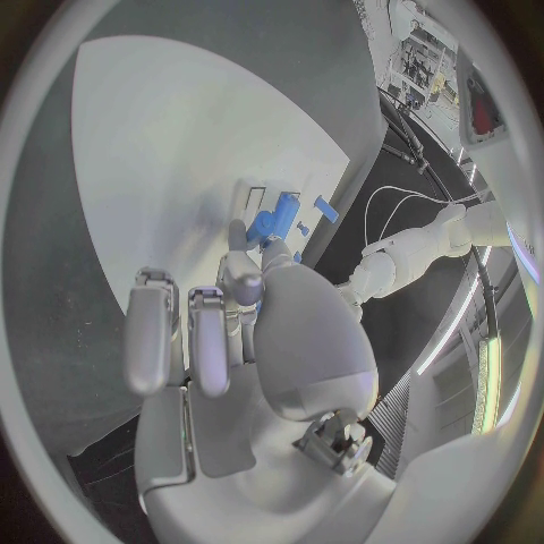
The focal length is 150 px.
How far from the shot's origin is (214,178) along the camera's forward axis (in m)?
0.100

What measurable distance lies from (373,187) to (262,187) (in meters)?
0.667

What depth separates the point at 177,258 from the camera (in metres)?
0.116

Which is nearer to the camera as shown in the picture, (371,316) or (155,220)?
(155,220)

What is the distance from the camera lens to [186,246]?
0.380 ft

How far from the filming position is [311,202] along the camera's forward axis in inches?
9.71

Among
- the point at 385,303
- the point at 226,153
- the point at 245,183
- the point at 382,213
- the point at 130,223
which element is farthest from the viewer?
the point at 385,303

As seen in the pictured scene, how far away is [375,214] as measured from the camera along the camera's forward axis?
0.551 m

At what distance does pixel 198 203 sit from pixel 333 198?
34.4cm

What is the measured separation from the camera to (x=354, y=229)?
0.616m

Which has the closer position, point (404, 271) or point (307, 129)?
point (307, 129)

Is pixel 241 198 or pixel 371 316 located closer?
pixel 241 198

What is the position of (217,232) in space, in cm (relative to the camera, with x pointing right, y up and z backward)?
(-4.5, 2.8, -13.4)

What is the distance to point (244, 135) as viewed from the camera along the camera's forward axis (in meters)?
0.096

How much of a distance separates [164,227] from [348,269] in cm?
73.1

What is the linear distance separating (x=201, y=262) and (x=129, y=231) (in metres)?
0.073

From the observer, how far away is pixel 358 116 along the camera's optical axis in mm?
193

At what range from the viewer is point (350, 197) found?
19.61 inches

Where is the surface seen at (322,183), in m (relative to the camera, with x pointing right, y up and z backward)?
(0.098, 0.123, -0.239)

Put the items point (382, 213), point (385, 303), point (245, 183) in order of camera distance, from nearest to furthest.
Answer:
point (245, 183) → point (382, 213) → point (385, 303)

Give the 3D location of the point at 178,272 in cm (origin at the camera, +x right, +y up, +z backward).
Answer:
(-7.9, -0.1, -12.5)

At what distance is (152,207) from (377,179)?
773 millimetres

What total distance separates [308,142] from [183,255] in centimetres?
16.6
